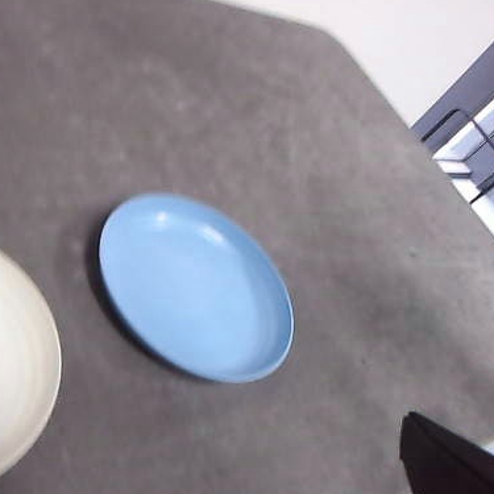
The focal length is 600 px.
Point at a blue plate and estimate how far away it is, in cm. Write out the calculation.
Location: (196, 289)
Opposite edges: (116, 208), (275, 368)
Apparent size = √((275 - 116)² + (368 - 208)²) = 226 px
True size ≈ 19.8 cm
Distance = focal length · true size / apparent size = 600 · 19.8 / 226 = 52.6 cm
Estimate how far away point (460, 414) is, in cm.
66.3
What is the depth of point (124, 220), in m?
0.54
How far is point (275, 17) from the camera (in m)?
1.07
